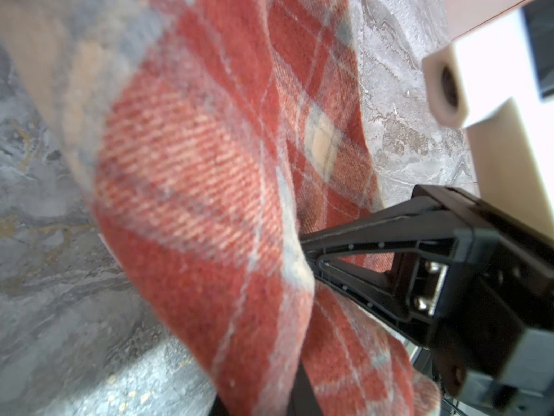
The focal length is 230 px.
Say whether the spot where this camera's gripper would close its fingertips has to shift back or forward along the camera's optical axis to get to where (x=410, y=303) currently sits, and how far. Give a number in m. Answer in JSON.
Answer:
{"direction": "forward", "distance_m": 0.028}

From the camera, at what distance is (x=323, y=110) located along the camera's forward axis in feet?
0.580

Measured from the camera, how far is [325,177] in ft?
0.584

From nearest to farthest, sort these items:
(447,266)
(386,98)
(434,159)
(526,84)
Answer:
(526,84) < (447,266) < (386,98) < (434,159)

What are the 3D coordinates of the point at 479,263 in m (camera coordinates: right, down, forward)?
(0.088, 0.023, 0.106)

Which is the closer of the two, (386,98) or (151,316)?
(151,316)

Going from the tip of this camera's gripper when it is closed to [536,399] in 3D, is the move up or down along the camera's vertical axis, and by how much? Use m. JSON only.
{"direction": "down", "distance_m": 0.019}

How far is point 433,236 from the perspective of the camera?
110 mm

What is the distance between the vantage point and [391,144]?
268 mm

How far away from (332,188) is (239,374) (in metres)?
0.142

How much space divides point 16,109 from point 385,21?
0.332 m

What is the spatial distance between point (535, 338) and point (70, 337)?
179 mm

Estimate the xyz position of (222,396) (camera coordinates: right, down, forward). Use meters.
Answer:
(-0.015, 0.047, 0.061)

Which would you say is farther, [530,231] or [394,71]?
[394,71]

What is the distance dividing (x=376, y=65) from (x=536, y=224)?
214 mm

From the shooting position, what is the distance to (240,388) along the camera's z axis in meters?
0.060

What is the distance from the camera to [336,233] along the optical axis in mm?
131

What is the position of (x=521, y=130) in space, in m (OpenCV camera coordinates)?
(0.087, -0.026, 0.089)

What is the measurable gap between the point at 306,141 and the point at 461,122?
0.088 m

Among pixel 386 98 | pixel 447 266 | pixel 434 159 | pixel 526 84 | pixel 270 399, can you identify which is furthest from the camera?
pixel 434 159

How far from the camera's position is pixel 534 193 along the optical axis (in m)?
0.095

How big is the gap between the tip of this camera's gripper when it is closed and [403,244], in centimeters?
7.9

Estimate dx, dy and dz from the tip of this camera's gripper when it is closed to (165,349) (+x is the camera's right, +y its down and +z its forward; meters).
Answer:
(-0.053, 0.017, 0.022)

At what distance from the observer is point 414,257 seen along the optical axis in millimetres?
118

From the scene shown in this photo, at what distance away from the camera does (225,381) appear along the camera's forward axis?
61 millimetres

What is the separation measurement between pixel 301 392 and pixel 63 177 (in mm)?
119

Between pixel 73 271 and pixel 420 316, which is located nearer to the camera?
pixel 73 271
